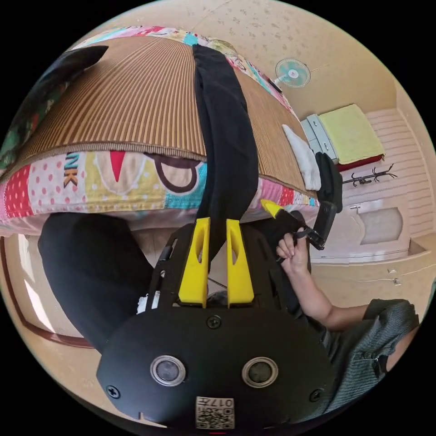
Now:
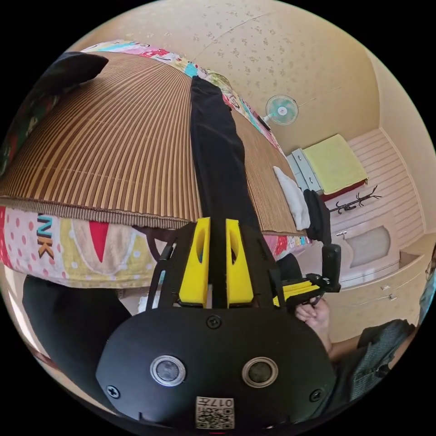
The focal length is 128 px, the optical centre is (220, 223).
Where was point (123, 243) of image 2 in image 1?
[136, 165]
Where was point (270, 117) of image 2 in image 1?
[281, 80]
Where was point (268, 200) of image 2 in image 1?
[273, 151]
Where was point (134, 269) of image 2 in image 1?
[143, 188]
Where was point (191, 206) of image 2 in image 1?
[193, 141]
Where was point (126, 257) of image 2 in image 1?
[138, 177]
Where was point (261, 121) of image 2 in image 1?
[271, 83]
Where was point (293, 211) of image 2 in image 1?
[302, 170]
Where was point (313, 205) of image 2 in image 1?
[324, 168]
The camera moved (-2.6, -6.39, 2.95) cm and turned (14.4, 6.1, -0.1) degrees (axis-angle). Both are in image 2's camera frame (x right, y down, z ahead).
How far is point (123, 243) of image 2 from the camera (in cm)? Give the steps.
Match in image 1: (136, 165)
Lens distortion: too large to triangulate
Estimated depth ~ 11.6 cm
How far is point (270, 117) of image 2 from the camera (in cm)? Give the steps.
Match in image 1: (281, 80)
Lens distortion: too large to triangulate
Estimated depth ~ 111.1 cm
